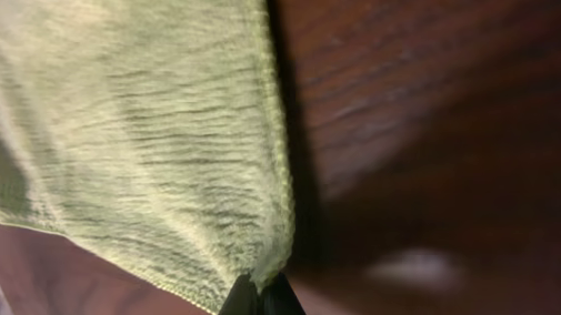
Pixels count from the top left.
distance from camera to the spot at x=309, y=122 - 3.0 inches.
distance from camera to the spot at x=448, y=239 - 2.6 inches.
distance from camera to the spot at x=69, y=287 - 11.5 inches.
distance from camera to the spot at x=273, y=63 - 3.1 inches.
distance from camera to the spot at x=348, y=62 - 2.6 inches.
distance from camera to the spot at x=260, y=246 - 3.8 inches.
